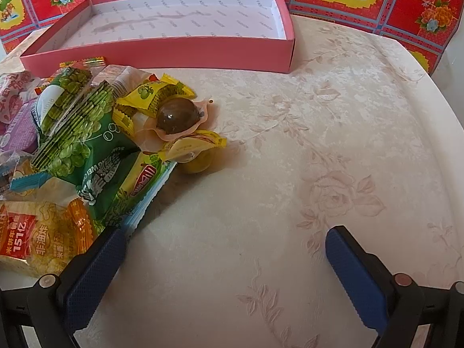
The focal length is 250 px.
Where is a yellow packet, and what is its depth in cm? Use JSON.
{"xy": [185, 149], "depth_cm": 11.5}
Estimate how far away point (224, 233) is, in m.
0.117
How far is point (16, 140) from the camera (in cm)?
12.9
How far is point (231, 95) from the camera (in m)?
0.176
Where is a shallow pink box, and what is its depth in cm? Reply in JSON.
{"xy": [218, 24], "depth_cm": 24.7}
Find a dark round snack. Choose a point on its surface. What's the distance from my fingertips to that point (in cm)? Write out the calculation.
Where the fingertips would meet: pixel (229, 225), depth ≈ 12.9 cm
Dark round snack: pixel (178, 114), depth ≈ 14.3 cm
Forward = object depth - fingertip depth = 14.3 - 12.9 = 1.4 cm
Right of the fingertips ≈ -3.0 cm
Down from the fingertips ≈ -6.2 cm
Total distance = √(forward² + right² + down²) = √(1.4² + (-3.0)² + (-6.2)²) = 7.0 cm
